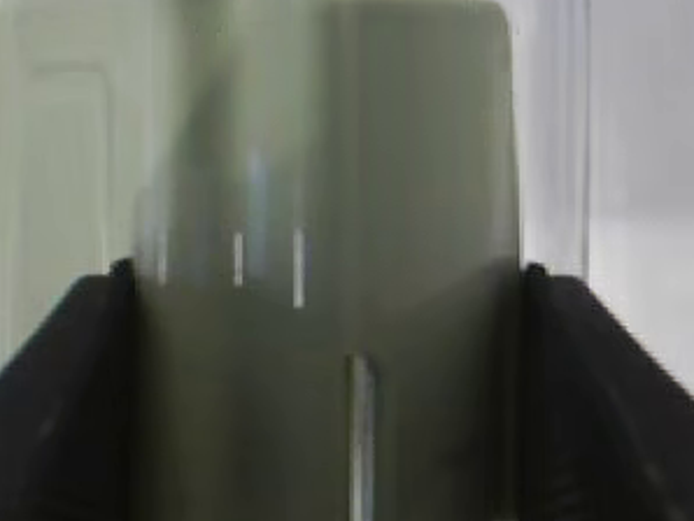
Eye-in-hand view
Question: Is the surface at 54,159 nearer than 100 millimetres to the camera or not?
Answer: no

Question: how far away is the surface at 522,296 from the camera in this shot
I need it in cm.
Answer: 11.1 centimetres

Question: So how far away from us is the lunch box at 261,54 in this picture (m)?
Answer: 0.099 metres

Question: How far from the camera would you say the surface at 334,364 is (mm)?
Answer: 98 millimetres

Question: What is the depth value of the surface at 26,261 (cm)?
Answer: 14.3 centimetres

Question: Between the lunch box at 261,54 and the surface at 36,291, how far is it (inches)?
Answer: 2.2 inches

